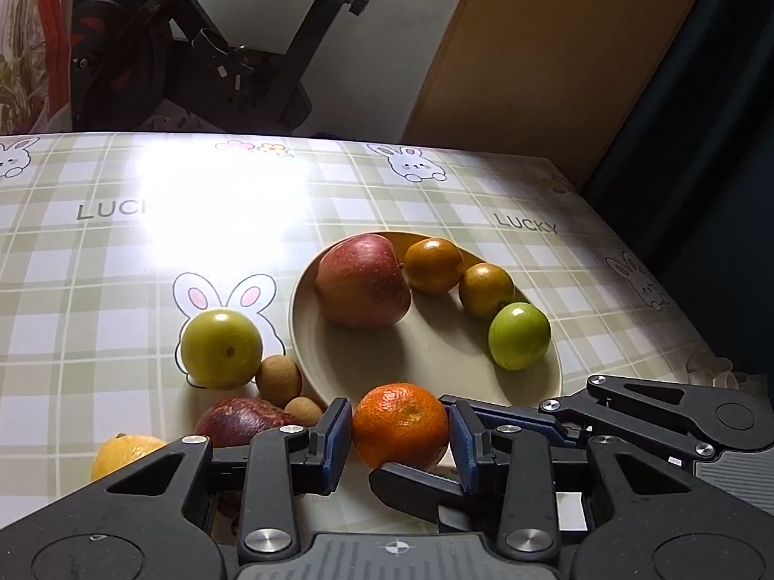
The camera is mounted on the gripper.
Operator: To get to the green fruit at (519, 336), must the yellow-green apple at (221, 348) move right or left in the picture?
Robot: Right
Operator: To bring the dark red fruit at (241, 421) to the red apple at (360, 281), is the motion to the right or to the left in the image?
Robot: Right
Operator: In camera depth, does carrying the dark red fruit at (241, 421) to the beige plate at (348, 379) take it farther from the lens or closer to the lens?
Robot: Farther
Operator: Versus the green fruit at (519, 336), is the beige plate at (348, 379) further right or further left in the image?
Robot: Left
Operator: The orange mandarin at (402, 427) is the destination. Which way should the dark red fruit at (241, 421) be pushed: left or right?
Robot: Right
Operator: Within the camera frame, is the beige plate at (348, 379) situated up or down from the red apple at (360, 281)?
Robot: Down
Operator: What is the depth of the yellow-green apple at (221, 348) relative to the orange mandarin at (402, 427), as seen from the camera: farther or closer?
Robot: Farther
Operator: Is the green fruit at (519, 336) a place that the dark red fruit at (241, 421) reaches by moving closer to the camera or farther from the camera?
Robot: Farther
